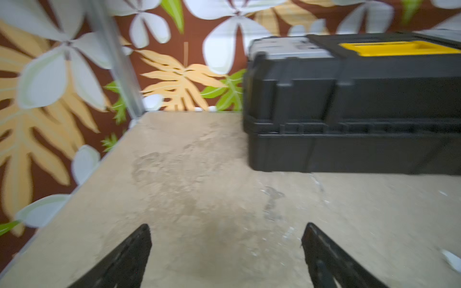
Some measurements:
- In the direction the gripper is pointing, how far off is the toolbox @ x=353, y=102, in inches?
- 5.6 in
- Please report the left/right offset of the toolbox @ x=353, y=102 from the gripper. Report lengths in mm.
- 159 mm to the right
